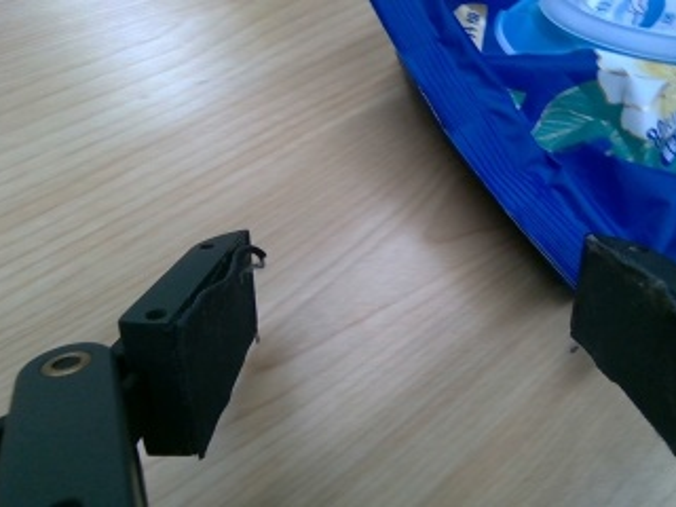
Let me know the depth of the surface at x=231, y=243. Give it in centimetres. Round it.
9 cm

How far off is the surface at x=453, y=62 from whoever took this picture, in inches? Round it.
5 in

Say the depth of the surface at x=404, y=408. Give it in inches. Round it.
4 in

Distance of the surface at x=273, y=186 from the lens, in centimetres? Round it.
14 cm

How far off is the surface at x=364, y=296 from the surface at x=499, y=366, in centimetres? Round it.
4 cm

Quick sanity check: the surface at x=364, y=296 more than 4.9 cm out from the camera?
yes

